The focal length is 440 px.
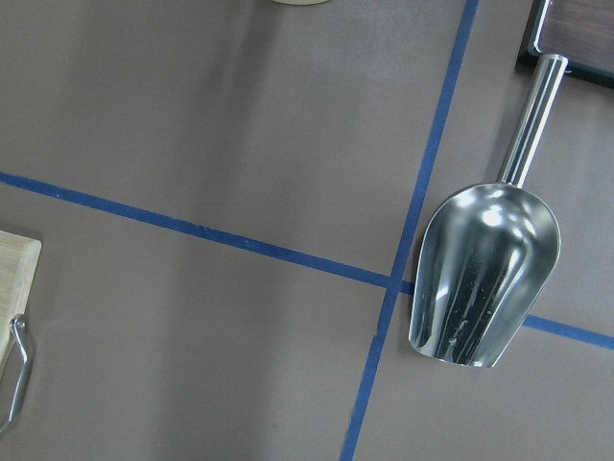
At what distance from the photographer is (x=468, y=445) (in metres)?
0.362

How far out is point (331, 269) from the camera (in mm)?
364

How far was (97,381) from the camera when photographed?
36.6cm

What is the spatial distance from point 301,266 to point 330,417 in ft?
0.412

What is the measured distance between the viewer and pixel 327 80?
0.365 m

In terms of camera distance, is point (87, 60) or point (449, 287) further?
point (87, 60)

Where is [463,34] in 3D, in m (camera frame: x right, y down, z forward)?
(0.128, -0.160, 0.364)

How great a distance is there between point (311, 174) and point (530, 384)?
0.248m

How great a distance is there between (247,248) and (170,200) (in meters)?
0.075

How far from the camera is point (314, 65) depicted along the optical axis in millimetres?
366

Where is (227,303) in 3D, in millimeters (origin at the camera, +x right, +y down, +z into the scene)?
(-66, 61, 365)

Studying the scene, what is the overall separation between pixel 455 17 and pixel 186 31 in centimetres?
22.2

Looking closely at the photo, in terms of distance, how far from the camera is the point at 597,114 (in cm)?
36.2

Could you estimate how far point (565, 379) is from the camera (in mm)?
361

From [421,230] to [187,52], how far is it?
0.796 ft

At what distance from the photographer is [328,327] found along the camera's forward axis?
1.195ft

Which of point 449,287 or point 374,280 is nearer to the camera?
point 449,287

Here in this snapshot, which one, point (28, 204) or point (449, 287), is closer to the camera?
point (449, 287)

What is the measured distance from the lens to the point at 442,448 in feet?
1.187

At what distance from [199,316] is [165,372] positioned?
0.176ft

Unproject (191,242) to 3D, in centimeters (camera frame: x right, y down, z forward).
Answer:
(-9.6, 1.1, 36.6)
